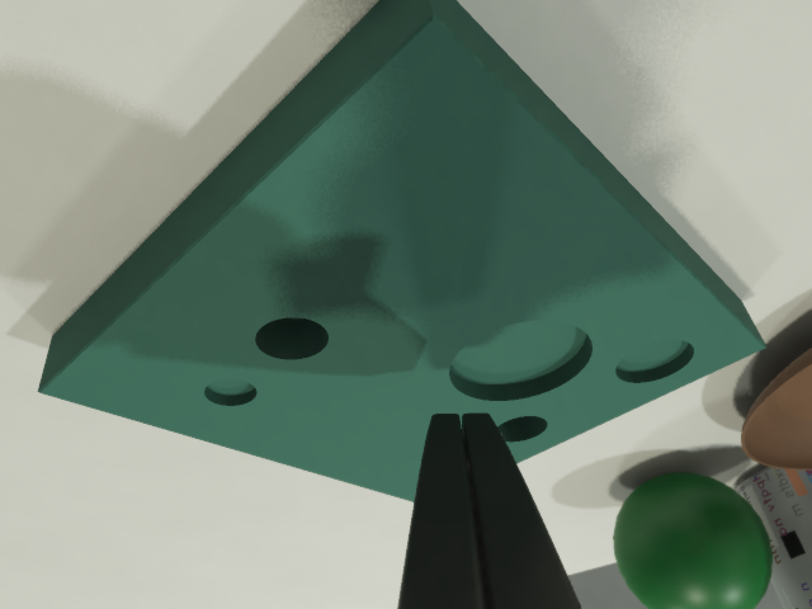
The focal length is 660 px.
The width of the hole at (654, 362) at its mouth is 2.3 cm.
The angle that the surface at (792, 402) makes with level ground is 0 deg.
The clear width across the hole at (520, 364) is 4.1 cm.
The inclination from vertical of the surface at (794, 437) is 59 deg.
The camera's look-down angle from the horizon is 38 deg.
